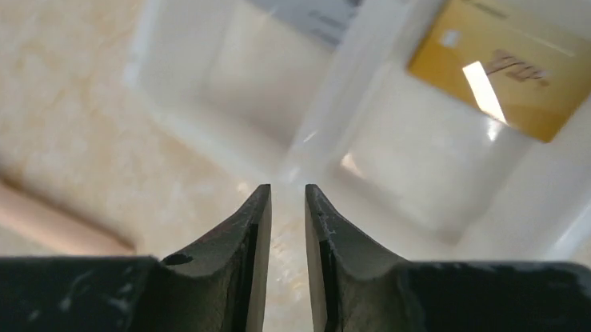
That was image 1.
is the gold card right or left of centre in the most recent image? right
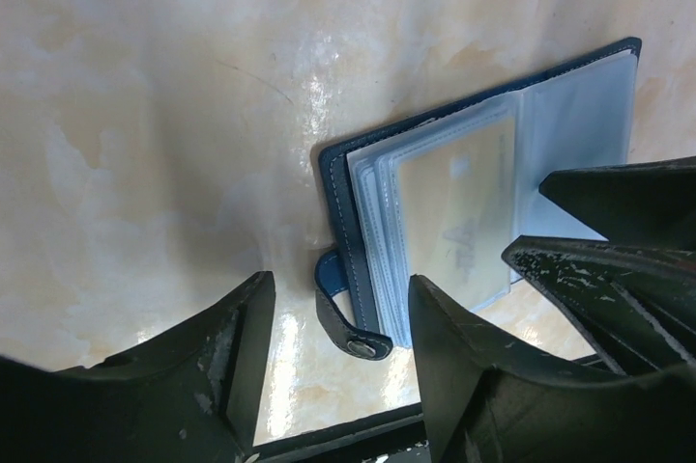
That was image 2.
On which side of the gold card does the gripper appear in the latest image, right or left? left
